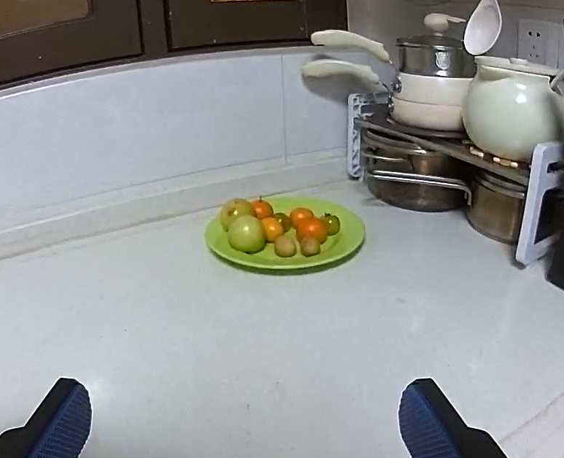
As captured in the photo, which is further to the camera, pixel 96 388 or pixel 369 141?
pixel 369 141

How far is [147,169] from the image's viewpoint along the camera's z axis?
2.293 ft

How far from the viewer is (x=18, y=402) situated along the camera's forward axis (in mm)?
351

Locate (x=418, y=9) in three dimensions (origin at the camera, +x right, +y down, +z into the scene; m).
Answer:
(0.257, -0.407, 0.737)

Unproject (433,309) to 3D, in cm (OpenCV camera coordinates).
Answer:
(17.2, 8.8, 48.1)

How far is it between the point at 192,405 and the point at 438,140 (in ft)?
1.687

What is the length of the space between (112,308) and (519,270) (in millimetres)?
526

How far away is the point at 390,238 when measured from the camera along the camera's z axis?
2.099ft

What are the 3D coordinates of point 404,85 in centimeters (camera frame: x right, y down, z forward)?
(20.1, -23.3, 68.9)

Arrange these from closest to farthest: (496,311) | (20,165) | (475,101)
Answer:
1. (496,311)
2. (475,101)
3. (20,165)

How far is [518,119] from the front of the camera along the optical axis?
0.507m

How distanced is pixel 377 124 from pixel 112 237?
1.542ft

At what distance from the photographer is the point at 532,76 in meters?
0.484

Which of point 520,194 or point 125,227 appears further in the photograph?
point 125,227

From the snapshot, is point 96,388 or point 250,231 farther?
point 250,231

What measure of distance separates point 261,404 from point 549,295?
15.08 inches

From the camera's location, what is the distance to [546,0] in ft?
1.878

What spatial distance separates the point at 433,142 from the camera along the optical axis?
0.641 metres

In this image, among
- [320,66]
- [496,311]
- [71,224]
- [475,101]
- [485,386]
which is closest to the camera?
[485,386]

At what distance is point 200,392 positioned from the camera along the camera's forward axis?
0.377 m

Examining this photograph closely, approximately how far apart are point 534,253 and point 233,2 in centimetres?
62.6

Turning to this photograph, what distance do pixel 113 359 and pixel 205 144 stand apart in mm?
417

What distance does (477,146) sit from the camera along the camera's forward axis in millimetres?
594
